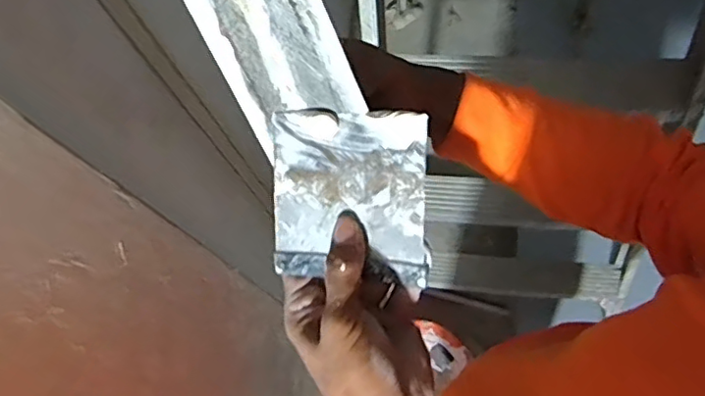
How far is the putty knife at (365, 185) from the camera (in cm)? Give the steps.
Opposite edges: (321, 108), (321, 278)
Actual size across the line of sight ≈ 10.6 cm
Apparent size = 278 - 108 = 170 px
Focal length ≈ 590 px
Distance from the camera = focal length * actual size / apparent size = 590 * 10.6 / 170 = 36.8 cm
